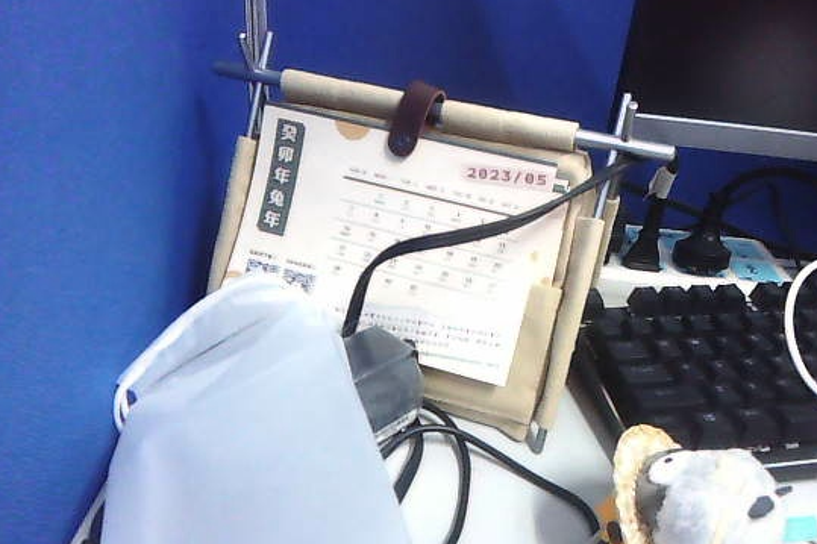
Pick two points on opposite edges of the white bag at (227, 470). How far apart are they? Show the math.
Actual size ≈ 10.4 cm
Endpoints: (109, 470), (385, 470)
Size in the image = 385 - 109 = 276 px
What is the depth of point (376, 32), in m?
0.508
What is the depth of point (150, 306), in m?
0.336
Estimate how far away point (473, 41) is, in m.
0.513
